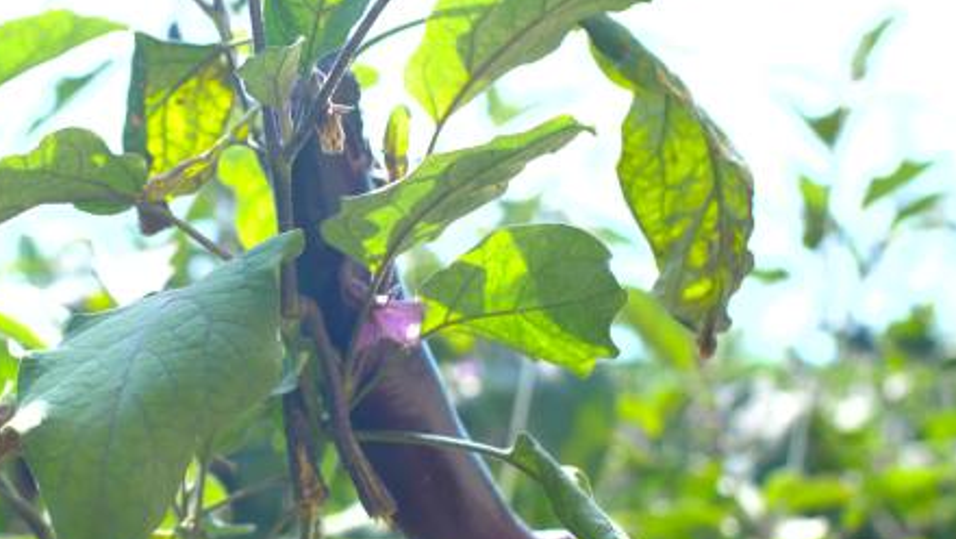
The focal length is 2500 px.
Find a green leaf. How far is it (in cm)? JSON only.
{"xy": [146, 407], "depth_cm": 80.6}
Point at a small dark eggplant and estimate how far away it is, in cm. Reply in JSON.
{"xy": [407, 387], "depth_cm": 101.2}
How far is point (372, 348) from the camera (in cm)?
99.8
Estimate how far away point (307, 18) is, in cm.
96.9
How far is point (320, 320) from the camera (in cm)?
98.7
